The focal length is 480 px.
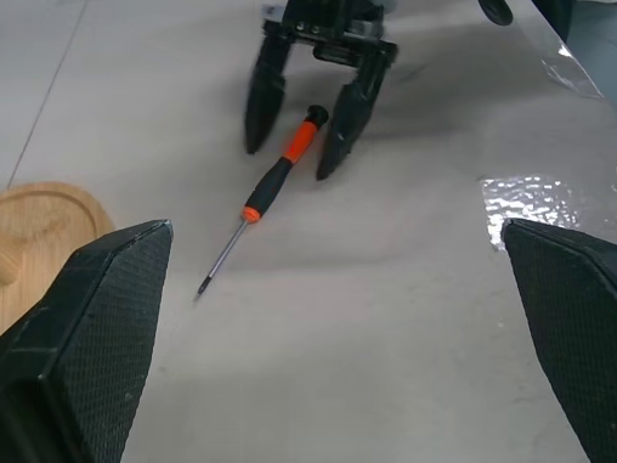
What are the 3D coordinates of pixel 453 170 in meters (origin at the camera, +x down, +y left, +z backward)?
(-0.034, -0.081, -0.272)

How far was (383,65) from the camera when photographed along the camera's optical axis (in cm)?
26.3

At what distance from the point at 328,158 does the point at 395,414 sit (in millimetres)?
137

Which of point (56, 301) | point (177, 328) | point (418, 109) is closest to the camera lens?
point (56, 301)

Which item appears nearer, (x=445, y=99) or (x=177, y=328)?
(x=177, y=328)

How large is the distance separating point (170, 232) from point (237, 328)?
0.135 metres

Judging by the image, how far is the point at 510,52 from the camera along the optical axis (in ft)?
1.091

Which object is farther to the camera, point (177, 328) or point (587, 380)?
point (177, 328)

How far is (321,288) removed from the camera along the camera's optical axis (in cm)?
23.6

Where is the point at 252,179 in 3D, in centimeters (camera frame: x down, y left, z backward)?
(-3.1, 3.4, -28.3)

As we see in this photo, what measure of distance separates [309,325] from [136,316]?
150 millimetres

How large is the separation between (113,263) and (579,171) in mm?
263

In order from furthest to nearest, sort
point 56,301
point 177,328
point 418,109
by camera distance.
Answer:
point 418,109 → point 177,328 → point 56,301

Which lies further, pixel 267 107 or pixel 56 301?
pixel 267 107

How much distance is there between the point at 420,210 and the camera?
0.257 metres

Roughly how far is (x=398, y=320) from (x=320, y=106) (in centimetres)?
14.5

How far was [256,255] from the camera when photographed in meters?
0.251

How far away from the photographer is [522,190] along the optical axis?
0.260 metres

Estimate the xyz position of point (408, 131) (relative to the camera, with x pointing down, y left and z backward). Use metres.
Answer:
(-0.061, -0.061, -0.293)

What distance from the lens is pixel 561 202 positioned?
253mm

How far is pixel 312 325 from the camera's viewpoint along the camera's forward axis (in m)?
0.225

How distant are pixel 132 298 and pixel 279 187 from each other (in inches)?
7.73

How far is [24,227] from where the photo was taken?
0.266 metres
